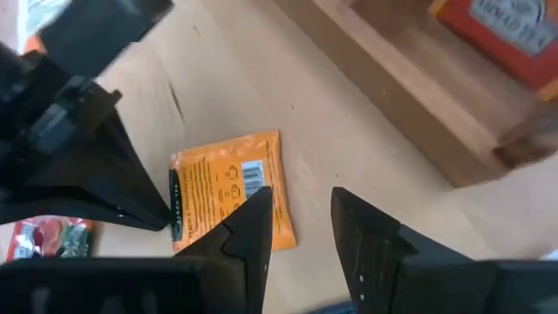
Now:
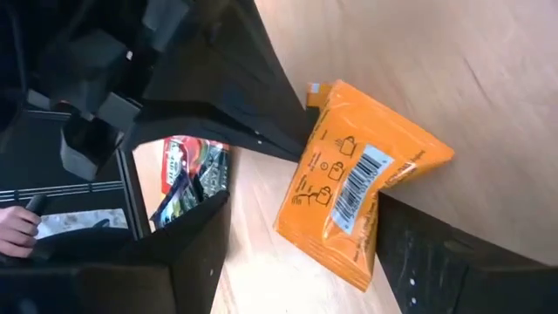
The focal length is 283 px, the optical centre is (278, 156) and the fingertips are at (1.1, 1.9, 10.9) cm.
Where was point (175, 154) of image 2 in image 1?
[26, 239]
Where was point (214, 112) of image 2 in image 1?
[83, 194]
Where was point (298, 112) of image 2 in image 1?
[153, 192]
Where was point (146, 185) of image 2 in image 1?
out of view
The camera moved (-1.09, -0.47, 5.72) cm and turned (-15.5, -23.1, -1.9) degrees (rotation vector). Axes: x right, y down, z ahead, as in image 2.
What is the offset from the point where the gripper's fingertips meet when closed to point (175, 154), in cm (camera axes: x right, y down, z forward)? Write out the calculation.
In image 1: (26, 239)
Lens distortion: small, but the point shifts too little to triangulate reliably
Depth by eye ≈ 21.0 cm
Right of the camera = (x − centre x) × depth ÷ focal length = (175 − 278) × 21.0 ÷ 283 = -7.6 cm
Down from the camera = (y − centre y) × depth ÷ focal length = (154 − 156) × 21.0 ÷ 283 = -0.1 cm
Offset = (right, down, depth) − fingertips = (-7.6, -0.1, 21.0) − (1.1, 1.9, 10.9) = (-8.7, -2.0, 10.1) cm
Between the fingers? no
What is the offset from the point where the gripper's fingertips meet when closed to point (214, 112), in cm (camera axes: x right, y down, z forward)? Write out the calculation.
In image 1: (83, 194)
Lens distortion: small
Corrected for the turn = (83, 194) rotated by (15.5, 23.1, 1.9) degrees = (221, 112)
Disparity in x = 221 − 214 = 7 px, too small to triangulate
Depth by eye ≈ 11.1 cm
Right of the camera = (x − centre x) × depth ÷ focal length = (214 − 278) × 11.1 ÷ 283 = -2.5 cm
Down from the camera = (y − centre y) × depth ÷ focal length = (112 − 156) × 11.1 ÷ 283 = -1.7 cm
Offset = (right, down, depth) − fingertips = (-2.5, -1.7, 11.1) − (1.1, 1.9, 10.9) = (-3.6, -3.6, 0.2) cm
Between the fingers? no
